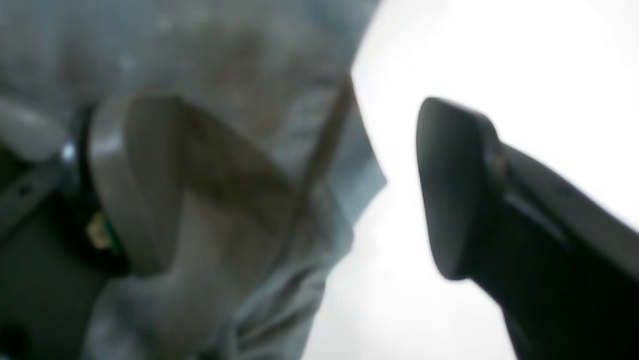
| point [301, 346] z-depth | 16 centimetres |
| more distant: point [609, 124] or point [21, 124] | Point [609, 124] |
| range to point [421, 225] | 15 centimetres |
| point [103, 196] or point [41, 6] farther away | Point [41, 6] |
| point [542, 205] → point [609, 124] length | 10 centimetres |
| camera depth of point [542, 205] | 7 centimetres |
